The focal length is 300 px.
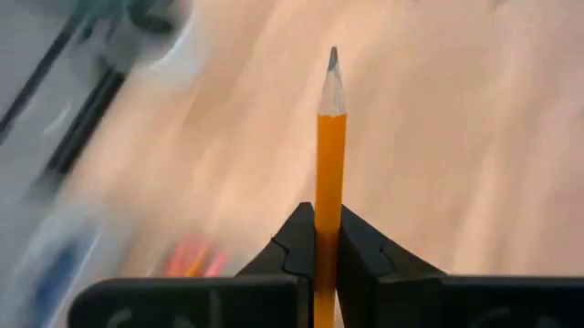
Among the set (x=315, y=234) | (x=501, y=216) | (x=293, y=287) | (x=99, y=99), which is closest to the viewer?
(x=293, y=287)

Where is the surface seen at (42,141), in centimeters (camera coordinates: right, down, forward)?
(-34.1, -3.4, 39.6)

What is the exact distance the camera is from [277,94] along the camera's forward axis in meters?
0.423

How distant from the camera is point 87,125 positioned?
40.3 centimetres

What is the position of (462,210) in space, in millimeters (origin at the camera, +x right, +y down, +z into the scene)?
(213, 55, 373)

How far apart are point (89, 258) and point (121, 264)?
0.041 meters

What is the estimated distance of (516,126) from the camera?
15.89 inches

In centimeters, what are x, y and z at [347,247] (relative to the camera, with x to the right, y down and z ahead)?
(1.4, 2.1, 7.6)

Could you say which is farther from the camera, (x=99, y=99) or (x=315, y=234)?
(x=99, y=99)

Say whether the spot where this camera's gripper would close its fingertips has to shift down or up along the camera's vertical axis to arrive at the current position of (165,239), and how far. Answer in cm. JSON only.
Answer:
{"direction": "down", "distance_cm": 7.1}

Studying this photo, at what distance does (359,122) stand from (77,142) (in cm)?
38.4

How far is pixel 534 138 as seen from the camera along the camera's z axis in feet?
1.306

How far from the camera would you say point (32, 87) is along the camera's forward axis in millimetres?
424

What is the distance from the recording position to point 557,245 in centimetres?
35.9

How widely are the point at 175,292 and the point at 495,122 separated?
0.479 meters

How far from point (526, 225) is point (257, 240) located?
33.7 centimetres

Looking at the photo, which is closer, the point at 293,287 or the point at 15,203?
the point at 293,287

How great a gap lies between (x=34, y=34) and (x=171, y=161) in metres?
0.314

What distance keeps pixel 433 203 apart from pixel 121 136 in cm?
42.8

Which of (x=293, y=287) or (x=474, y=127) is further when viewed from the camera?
(x=474, y=127)

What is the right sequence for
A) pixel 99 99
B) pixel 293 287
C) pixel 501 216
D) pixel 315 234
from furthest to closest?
1. pixel 99 99
2. pixel 501 216
3. pixel 315 234
4. pixel 293 287

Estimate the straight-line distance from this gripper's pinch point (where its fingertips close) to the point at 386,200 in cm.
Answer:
29.0

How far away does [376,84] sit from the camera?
0.425 meters

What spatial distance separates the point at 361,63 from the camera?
436 millimetres

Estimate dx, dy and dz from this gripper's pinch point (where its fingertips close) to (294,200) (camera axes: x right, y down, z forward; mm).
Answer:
(-10, 25, 270)

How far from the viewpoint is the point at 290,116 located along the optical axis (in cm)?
41.3

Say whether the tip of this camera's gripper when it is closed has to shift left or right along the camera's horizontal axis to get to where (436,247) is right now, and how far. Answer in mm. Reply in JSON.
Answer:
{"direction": "right", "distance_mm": 165}
